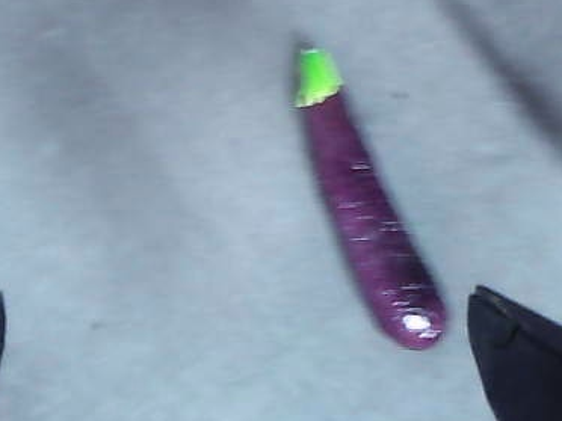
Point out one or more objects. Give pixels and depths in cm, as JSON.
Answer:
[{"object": "glossy dark-purple eggplant", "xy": [369, 213], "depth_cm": 37.0}, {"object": "grey worktop", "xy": [47, 115], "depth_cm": 39.9}]

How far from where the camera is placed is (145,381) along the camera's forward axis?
0.385 m

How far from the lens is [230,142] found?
402 mm

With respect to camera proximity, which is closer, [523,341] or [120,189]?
[523,341]

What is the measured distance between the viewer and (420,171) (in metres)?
0.405

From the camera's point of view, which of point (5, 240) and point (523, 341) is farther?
point (5, 240)

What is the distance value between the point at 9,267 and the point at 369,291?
20.3 centimetres

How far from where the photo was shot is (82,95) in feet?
1.316

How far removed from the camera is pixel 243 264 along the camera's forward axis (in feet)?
1.295

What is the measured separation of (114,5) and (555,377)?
36.7 cm

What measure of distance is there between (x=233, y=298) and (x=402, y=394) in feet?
0.352

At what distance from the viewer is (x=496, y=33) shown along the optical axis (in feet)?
1.359

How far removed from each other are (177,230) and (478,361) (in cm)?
28.3

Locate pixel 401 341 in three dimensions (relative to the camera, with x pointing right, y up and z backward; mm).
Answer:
(62, -68, -368)

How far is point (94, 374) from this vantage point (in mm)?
385

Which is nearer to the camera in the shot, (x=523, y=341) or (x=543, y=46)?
(x=523, y=341)

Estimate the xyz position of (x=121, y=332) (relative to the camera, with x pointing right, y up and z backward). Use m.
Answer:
(-0.090, -0.069, -0.387)

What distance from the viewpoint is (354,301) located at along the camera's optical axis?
39.5 cm
